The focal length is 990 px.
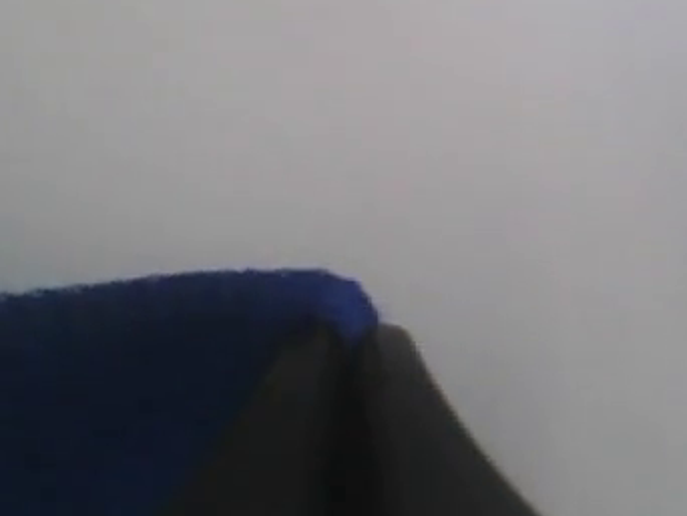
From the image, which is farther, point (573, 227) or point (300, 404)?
point (573, 227)

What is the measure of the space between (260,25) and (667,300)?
12.2 cm

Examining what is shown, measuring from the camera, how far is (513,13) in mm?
260

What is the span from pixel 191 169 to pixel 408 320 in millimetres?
63

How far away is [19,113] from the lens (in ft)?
0.770

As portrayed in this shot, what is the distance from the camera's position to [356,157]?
243mm

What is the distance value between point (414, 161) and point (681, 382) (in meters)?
0.081

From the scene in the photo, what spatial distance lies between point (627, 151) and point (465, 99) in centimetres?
4.4

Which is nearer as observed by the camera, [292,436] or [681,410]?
[292,436]

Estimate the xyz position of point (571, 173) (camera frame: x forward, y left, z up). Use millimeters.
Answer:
(250, -58, 21)

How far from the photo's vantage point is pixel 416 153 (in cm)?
24.6

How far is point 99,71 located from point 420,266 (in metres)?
0.092

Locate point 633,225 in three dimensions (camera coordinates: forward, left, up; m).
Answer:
(0.248, -0.072, 0.008)

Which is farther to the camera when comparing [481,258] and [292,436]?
[481,258]

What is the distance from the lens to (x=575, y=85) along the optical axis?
256 millimetres

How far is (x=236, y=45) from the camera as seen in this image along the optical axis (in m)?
0.247

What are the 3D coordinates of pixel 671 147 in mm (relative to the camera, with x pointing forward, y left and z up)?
(255, -85, 29)

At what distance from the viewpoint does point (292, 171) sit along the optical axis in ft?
0.788

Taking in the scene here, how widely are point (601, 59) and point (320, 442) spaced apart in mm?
194

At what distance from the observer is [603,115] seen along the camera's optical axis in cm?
25.5

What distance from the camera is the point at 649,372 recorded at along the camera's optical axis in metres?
0.239
